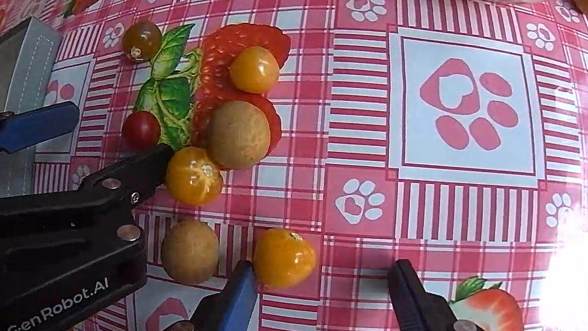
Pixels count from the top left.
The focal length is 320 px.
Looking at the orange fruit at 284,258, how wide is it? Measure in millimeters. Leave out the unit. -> 24
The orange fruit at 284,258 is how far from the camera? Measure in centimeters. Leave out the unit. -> 11.3
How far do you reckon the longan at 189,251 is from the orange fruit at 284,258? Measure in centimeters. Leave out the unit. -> 3.8
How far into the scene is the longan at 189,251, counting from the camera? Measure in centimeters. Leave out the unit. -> 11.2
